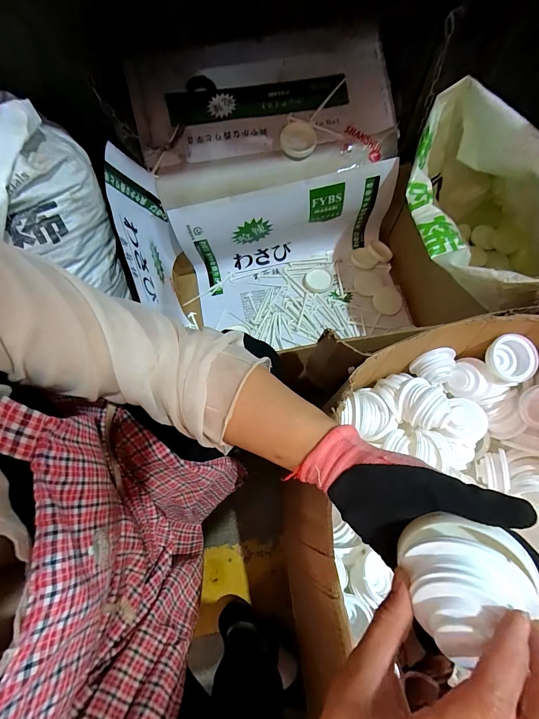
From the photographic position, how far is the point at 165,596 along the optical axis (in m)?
0.403

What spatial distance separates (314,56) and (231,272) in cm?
52.2

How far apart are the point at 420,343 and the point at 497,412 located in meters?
0.168

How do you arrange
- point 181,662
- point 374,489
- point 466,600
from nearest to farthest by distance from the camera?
point 466,600, point 374,489, point 181,662

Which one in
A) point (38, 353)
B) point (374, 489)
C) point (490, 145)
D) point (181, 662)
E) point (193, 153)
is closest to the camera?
point (38, 353)

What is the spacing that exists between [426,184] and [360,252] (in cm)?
29.7

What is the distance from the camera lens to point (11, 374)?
207mm

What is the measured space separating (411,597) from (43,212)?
0.624 m

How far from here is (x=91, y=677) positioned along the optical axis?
1.057 ft

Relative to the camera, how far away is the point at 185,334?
12.46 inches

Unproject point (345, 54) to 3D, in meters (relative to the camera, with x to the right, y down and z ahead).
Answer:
(0.173, -0.692, 0.714)

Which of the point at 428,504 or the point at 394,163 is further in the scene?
the point at 394,163

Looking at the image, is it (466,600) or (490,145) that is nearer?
(466,600)

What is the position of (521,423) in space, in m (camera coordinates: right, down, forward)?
(0.398, 0.102, 0.497)

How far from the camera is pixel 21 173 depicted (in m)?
0.430

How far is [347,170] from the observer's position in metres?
0.754

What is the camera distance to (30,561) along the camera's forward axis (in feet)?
0.622

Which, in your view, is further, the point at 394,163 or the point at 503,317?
the point at 394,163

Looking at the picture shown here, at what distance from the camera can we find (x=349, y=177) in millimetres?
766

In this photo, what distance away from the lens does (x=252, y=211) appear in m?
0.758

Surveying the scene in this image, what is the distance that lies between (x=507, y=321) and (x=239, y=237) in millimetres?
627

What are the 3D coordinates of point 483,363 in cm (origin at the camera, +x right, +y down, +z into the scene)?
(35.1, 0.6, 51.6)

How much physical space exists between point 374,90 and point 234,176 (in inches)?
15.19
